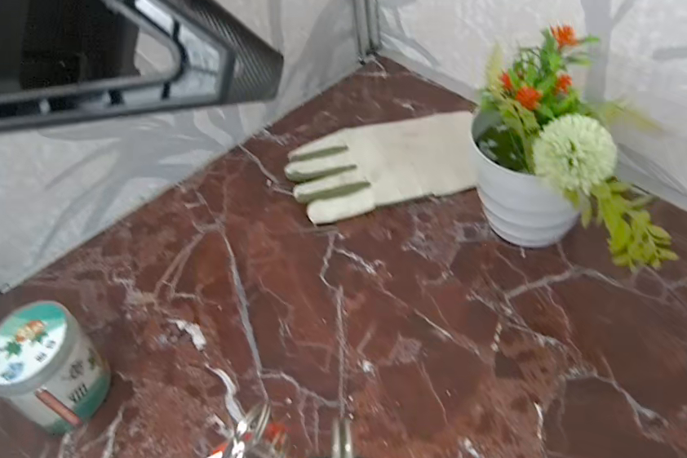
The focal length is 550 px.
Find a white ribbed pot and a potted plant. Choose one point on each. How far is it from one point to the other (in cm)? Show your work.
White ribbed pot: at (532, 215), depth ≈ 54.4 cm
Potted plant: at (542, 140), depth ≈ 47.2 cm
Difference across the image ≈ 6.8 cm
Depth difference = 54.4 - 47.2 = 7.2 cm
Distance = √(difference across the image² + depth difference²) = √(6.8² + 7.2²) = 9.9 cm
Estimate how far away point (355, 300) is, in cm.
58.0
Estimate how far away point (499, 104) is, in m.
0.504
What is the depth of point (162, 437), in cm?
50.9
